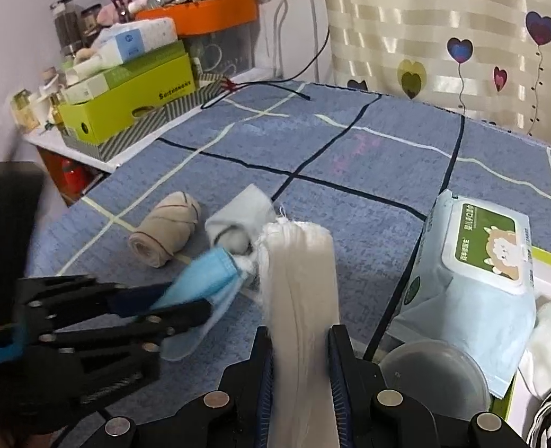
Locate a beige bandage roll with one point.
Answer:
(166,228)

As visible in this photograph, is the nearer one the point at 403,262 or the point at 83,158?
the point at 403,262

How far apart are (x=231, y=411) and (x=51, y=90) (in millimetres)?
941

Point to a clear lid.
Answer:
(432,368)

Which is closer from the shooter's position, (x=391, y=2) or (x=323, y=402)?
(x=323, y=402)

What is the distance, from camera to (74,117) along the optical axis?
20.95 inches

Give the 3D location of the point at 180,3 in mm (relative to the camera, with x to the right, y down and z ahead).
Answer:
(-213, -484, 576)

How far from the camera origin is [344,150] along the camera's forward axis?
42.3 centimetres

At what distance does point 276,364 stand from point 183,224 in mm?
227

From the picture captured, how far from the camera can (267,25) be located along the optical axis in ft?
2.336

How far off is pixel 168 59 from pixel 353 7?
382 mm

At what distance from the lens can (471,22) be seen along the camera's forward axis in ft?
1.329

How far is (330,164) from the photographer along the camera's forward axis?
39.8cm

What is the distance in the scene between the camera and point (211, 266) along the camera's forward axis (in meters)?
0.215

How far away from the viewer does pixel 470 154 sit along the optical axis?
398 millimetres

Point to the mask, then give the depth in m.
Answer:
[205,278], 0.211 m

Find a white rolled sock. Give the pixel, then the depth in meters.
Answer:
(239, 223), 0.257 meters

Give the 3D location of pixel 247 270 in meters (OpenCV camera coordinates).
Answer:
(-0.021, 0.033, 0.233)

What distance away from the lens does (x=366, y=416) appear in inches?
2.64

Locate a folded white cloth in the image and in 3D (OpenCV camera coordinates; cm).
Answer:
(299, 315), at (0.8, 3.1, 10.9)

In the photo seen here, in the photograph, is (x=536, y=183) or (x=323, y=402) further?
(x=536, y=183)

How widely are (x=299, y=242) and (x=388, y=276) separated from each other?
174 millimetres
